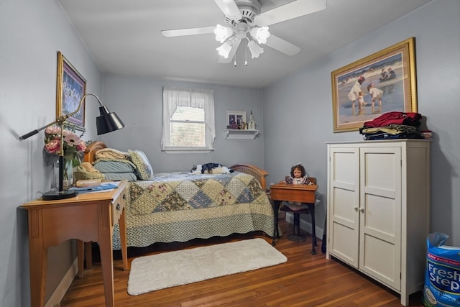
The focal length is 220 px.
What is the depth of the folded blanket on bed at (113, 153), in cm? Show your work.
Opposite edges: (94, 154), (128, 154)
Real span ~ 39.2 cm
Span in the image = 128 - 94 = 34 px
Depth = focal length * real span / span in the image = 220 * 39.2 / 34 = 253.6 cm
